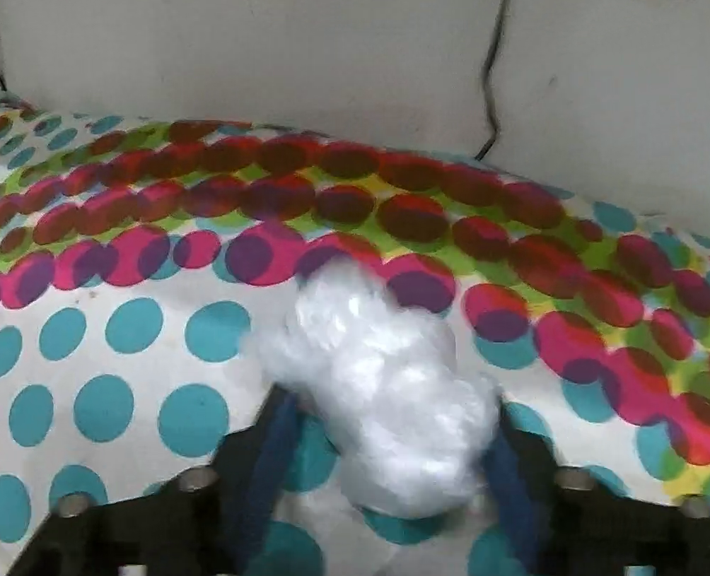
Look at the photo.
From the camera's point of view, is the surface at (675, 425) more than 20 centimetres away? No
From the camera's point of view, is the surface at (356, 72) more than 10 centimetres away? Yes
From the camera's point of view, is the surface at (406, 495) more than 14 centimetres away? No
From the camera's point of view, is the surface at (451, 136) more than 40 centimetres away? No
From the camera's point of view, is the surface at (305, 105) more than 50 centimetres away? No
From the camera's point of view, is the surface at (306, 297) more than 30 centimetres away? No
